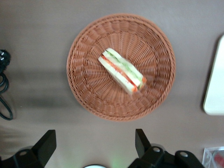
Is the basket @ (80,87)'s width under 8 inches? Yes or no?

no

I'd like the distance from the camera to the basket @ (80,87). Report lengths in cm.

Looking through the camera, the basket @ (80,87) is about 39.8 centimetres away.

